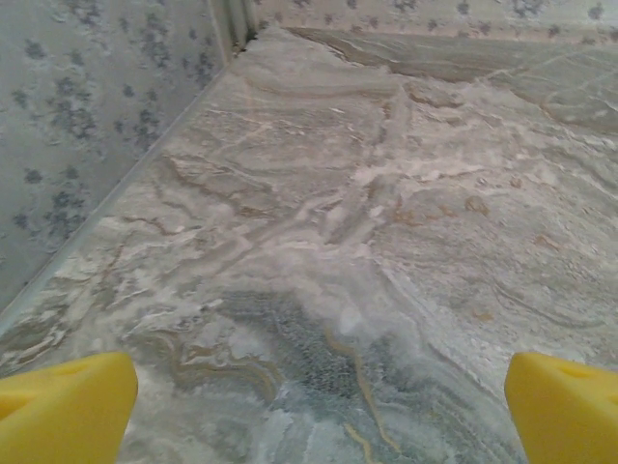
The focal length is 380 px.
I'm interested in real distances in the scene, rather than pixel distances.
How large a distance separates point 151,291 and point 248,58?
0.876 feet

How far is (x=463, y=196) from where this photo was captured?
9.35 inches

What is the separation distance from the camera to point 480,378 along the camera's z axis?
16.9cm

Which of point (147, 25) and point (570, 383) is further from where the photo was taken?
point (147, 25)

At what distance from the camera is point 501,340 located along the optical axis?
17.9 cm

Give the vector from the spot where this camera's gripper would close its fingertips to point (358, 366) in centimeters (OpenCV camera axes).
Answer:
(2.0, 2.8, 8.5)

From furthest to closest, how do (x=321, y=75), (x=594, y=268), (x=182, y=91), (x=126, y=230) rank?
(x=182, y=91)
(x=321, y=75)
(x=126, y=230)
(x=594, y=268)

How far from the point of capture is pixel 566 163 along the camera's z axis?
0.248m

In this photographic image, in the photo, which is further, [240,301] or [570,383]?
[240,301]

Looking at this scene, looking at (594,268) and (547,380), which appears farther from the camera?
(594,268)

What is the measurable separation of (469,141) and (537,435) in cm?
22.7

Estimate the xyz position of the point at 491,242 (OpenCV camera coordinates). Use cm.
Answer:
(10.1, 0.5, 21.4)

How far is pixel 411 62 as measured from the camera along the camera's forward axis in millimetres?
347

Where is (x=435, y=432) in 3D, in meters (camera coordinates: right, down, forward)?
(0.051, 0.084, 0.158)

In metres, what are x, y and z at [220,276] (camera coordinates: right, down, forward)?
(-0.053, 0.025, 0.217)

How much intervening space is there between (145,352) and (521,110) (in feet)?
0.999

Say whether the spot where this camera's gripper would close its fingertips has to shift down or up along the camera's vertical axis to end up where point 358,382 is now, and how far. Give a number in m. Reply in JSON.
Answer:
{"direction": "down", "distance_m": 0.034}

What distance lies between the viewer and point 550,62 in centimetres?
32.5

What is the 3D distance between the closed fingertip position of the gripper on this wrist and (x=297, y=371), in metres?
0.092

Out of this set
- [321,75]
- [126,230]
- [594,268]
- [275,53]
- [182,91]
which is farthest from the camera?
[182,91]

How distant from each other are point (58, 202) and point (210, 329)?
7.63 inches

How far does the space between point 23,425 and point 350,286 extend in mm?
159

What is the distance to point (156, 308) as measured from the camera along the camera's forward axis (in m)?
0.207

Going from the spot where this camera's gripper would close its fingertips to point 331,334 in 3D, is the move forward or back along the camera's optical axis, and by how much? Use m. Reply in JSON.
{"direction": "forward", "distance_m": 0.096}

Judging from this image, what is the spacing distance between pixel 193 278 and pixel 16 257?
157 millimetres

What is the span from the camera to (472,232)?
22.0cm

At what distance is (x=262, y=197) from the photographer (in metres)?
0.253
